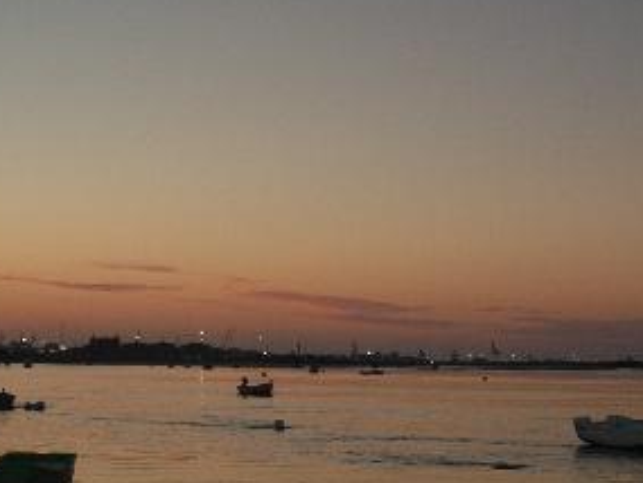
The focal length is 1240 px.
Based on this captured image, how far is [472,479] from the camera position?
5853 centimetres

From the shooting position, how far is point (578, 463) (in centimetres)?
6776

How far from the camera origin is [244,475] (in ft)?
193

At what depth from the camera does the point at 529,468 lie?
2562 inches

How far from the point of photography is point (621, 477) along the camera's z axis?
60.3m

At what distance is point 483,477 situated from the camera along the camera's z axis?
59.8 m
